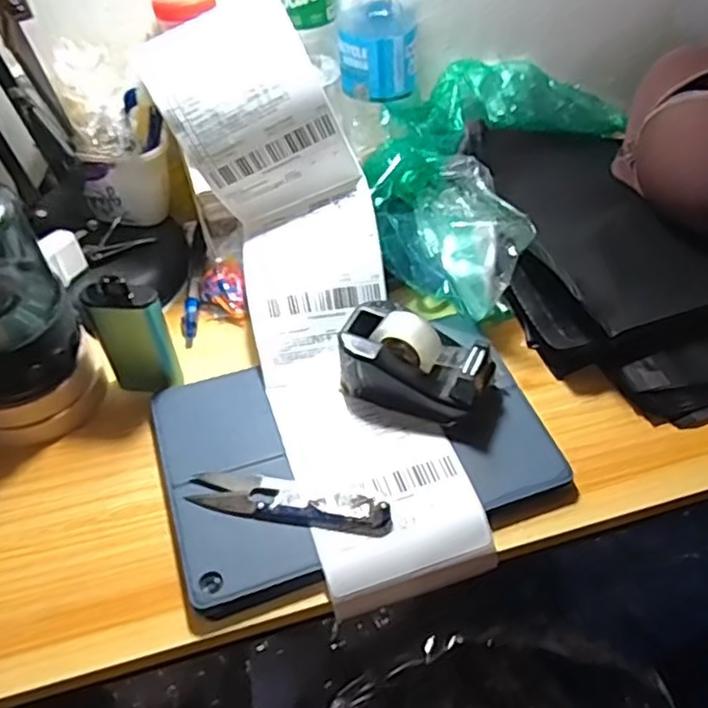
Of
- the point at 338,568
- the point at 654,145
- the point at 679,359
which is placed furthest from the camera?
the point at 654,145

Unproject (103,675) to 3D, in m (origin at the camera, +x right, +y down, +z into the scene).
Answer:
(-0.131, 0.168, 0.348)

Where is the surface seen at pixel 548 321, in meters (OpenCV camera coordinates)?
(0.143, -0.024, 0.477)

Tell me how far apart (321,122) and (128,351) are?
0.659 feet

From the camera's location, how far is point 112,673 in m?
0.350

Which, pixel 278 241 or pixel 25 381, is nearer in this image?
pixel 25 381

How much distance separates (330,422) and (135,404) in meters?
0.137

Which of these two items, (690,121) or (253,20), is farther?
(690,121)

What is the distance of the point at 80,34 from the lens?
489 mm

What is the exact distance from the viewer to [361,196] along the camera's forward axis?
19.36 inches

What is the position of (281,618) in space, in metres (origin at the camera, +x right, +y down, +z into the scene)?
(-0.040, 0.149, 0.369)

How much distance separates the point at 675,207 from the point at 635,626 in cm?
43.3

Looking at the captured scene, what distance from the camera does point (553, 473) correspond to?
1.328 feet

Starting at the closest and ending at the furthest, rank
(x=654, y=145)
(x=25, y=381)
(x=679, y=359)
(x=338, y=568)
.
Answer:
1. (x=338, y=568)
2. (x=25, y=381)
3. (x=679, y=359)
4. (x=654, y=145)

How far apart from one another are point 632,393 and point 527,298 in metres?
0.102

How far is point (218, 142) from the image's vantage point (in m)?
0.453

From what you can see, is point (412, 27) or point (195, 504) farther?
point (412, 27)

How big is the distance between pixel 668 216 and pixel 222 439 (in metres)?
0.410

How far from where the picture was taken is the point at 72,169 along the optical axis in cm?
48.4

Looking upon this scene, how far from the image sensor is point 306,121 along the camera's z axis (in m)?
0.453

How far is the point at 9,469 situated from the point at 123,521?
88 millimetres

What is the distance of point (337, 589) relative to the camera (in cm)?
36.8

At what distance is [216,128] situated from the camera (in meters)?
0.449
